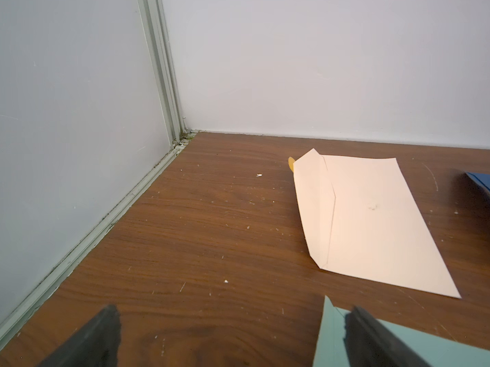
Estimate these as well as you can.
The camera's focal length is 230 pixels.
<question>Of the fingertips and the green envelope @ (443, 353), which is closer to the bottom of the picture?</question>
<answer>the green envelope @ (443, 353)</answer>
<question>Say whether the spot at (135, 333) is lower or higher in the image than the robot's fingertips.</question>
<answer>lower</answer>
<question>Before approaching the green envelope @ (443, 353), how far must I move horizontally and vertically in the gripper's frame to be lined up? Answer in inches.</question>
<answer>6.1 inches right; 3.6 inches down</answer>
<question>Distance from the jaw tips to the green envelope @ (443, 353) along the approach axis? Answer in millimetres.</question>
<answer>33 millimetres</answer>
